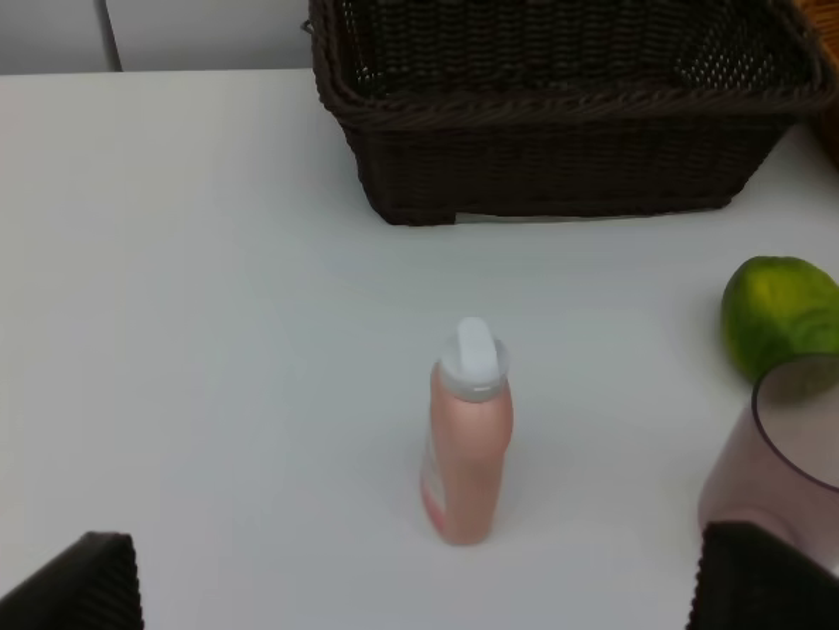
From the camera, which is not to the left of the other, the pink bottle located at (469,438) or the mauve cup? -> The mauve cup.
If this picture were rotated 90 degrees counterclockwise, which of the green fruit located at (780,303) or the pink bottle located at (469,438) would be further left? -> The green fruit.
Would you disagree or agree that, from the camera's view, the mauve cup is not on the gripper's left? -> Agree.
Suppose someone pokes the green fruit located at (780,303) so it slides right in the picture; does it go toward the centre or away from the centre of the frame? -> Away from the centre.
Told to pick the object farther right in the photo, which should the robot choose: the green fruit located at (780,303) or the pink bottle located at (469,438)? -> The green fruit.
